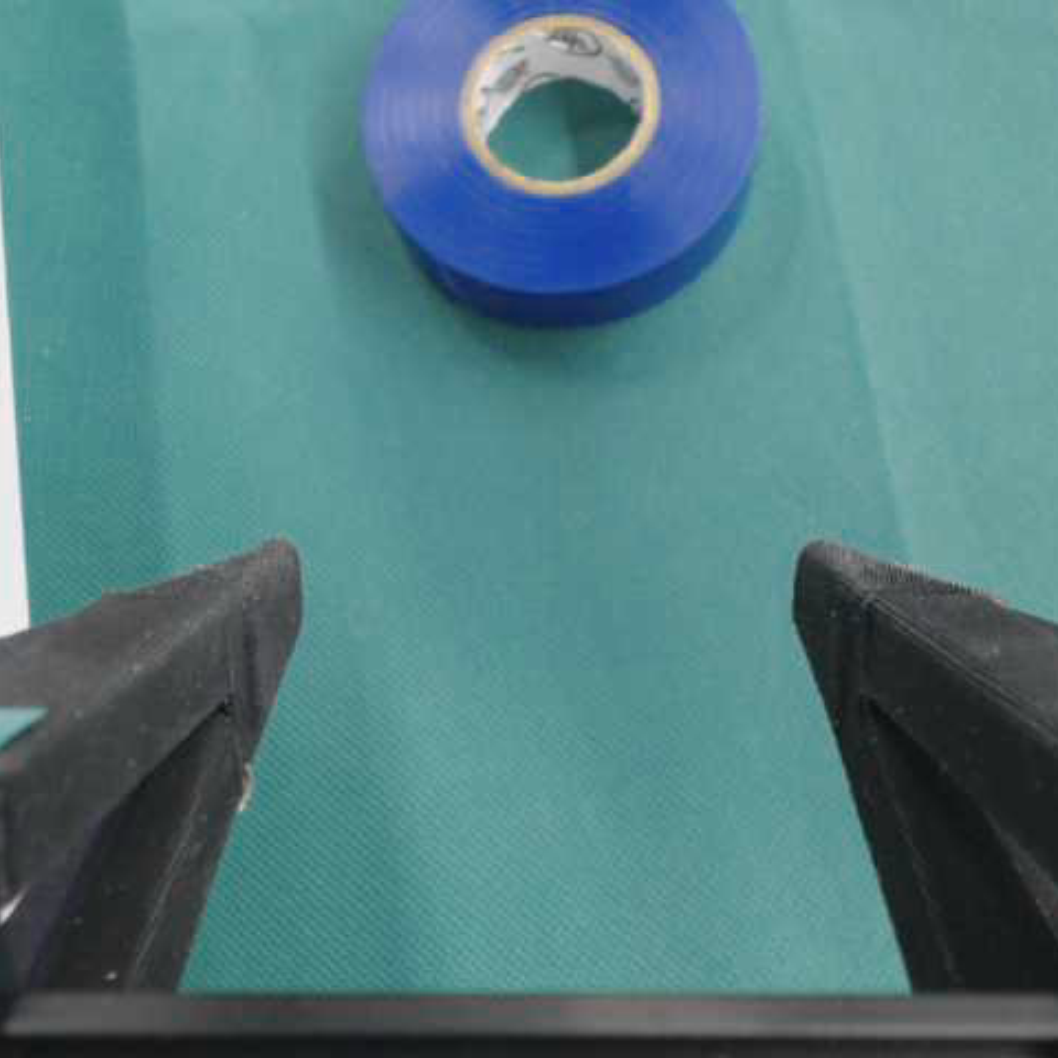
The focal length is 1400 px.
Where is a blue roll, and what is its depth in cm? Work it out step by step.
Position in the image: (596, 247)
Edge pixels: (369, 163), (752, 163)
Apparent size = 752 − 369 = 383 px
True size ≈ 6.9 cm
Distance from the camera = focal length × true size / apparent size = 1400 × 6.9 / 383 = 25.2 cm
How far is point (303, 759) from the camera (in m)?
0.246
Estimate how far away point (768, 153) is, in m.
0.269
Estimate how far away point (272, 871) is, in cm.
24.2
